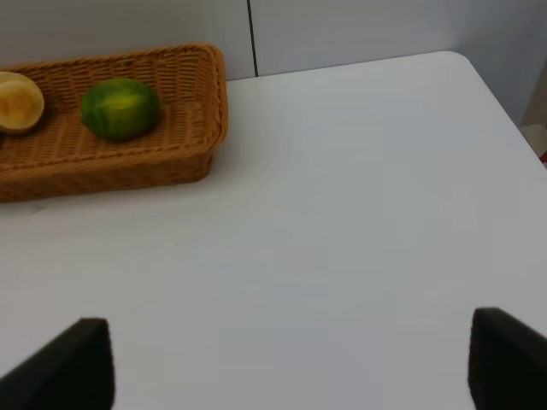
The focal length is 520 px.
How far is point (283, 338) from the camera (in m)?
0.411
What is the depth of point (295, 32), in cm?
64.0
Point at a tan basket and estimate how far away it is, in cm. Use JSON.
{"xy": [60, 160], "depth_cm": 49.6}
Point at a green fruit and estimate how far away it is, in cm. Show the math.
Pixel: (120, 107)
Endpoints: (81, 109), (160, 109)
Size in the image = 160 - 81 = 79 px
True size ~ 8.1 cm
Depth = focal length * true size / size in the image = 520 * 8.1 / 79 = 53.3 cm
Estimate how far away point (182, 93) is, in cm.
63.5
